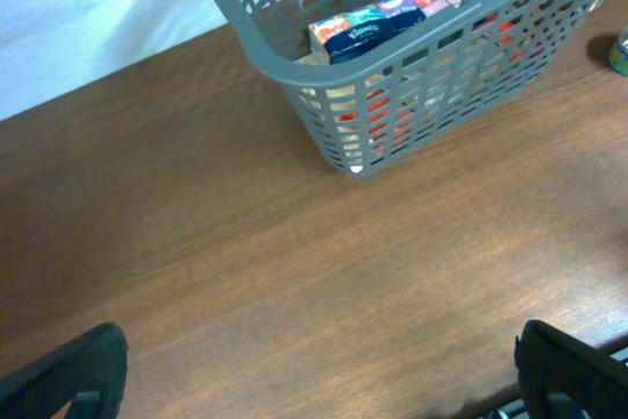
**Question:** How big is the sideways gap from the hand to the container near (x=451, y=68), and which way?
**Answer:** right by 11.5 centimeters

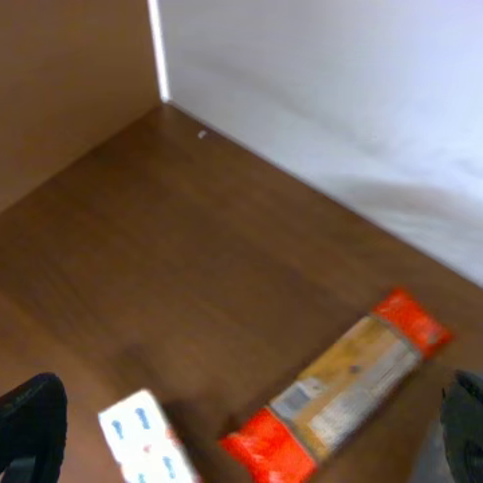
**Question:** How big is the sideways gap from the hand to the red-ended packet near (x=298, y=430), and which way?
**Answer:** right by 3.0 centimeters

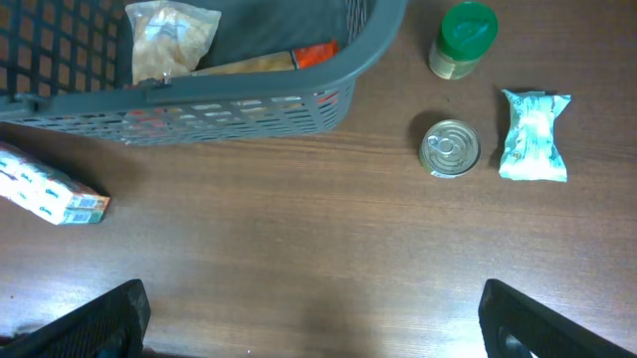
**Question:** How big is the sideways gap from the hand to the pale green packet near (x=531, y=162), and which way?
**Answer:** right by 27.8 centimeters

